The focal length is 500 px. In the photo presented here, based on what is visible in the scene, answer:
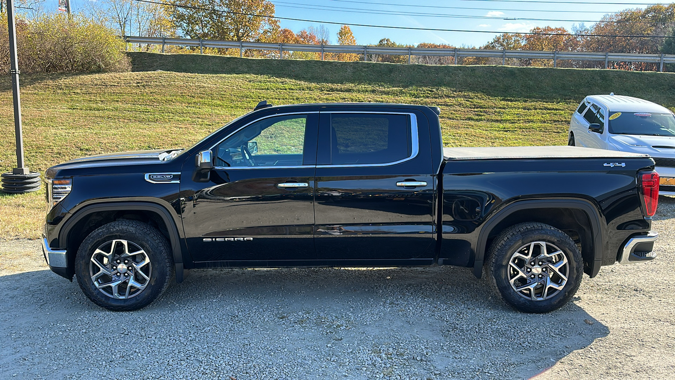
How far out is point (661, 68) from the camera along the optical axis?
25531 millimetres

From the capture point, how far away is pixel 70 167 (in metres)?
4.57

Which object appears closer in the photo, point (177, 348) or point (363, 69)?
point (177, 348)

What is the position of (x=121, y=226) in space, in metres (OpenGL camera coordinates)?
(-1.94, -0.32, -4.49)

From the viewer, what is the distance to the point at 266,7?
38.6 meters

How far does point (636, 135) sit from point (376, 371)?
902 centimetres

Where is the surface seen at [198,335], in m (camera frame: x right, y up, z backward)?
(-1.14, -1.20, -4.13)

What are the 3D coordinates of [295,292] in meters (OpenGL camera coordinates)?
(-0.42, -1.03, -5.04)

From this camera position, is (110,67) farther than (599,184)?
Yes

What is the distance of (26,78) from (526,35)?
176 feet

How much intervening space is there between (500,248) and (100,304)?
3.64m

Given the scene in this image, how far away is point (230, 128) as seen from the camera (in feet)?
14.9

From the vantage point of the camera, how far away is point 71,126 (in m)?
15.2

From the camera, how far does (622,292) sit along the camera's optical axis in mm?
5125

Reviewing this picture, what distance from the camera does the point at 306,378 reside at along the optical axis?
3.49 metres

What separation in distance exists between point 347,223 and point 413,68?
21.3 meters

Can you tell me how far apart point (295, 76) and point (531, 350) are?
20.8 metres

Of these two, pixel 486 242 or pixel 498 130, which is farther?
pixel 498 130

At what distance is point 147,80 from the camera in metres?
21.5

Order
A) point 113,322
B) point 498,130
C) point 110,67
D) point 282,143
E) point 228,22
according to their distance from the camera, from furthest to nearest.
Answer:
point 228,22 > point 110,67 > point 498,130 > point 282,143 > point 113,322

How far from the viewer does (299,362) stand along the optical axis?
3.69 metres

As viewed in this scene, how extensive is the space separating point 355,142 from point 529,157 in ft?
5.15

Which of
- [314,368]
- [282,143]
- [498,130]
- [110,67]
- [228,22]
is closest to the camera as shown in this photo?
[314,368]
